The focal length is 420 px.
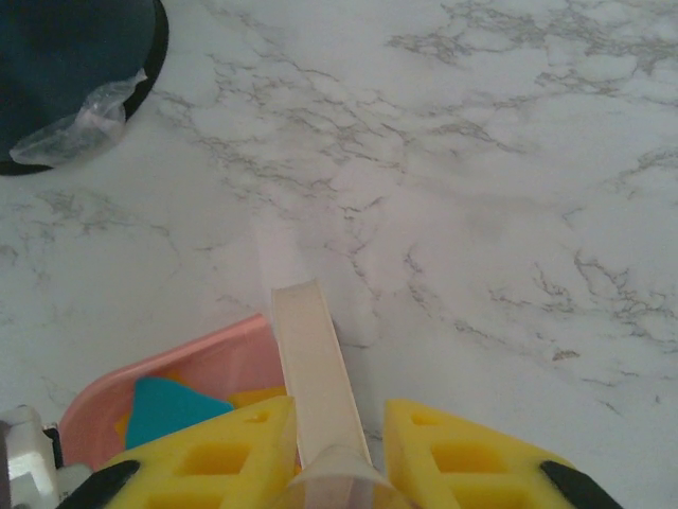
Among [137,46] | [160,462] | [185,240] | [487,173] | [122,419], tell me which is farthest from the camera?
[137,46]

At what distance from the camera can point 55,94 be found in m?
0.302

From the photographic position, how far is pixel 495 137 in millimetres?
288

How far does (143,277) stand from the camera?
11.80 inches

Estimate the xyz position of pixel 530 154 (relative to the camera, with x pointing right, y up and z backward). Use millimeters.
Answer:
(129, 70, -279)

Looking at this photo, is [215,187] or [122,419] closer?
[122,419]

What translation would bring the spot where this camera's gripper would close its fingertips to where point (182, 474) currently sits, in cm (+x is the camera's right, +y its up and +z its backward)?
(-2.5, 0.3, 3.0)

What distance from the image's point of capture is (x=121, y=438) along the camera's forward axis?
0.252 metres

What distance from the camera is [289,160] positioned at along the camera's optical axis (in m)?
0.310

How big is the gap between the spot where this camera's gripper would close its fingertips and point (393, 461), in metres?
0.016

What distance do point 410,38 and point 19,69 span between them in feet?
0.915

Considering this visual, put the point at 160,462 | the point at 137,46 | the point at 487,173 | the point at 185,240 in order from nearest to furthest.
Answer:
the point at 160,462 < the point at 487,173 < the point at 185,240 < the point at 137,46

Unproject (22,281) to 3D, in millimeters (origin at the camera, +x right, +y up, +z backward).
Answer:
(-242, -18, -317)

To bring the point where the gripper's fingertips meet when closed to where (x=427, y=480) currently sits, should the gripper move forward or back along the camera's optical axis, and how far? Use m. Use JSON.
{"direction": "back", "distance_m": 0.034}

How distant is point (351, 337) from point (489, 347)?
8.3 cm

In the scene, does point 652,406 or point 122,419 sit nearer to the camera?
point 652,406

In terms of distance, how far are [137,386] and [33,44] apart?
234 millimetres

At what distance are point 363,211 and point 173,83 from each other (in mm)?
210

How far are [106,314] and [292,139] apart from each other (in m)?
0.186

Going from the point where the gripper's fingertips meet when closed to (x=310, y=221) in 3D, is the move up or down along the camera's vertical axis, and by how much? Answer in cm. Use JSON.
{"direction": "up", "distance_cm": 6.2}

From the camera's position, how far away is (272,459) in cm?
6.6

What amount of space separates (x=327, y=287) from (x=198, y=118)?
0.601ft

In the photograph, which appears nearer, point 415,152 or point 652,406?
point 652,406

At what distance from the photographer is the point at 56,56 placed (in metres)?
0.288

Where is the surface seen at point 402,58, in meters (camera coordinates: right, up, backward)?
(0.049, 0.155, -0.323)

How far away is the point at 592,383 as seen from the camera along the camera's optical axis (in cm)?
22.9

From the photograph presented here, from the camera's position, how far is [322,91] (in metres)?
0.326
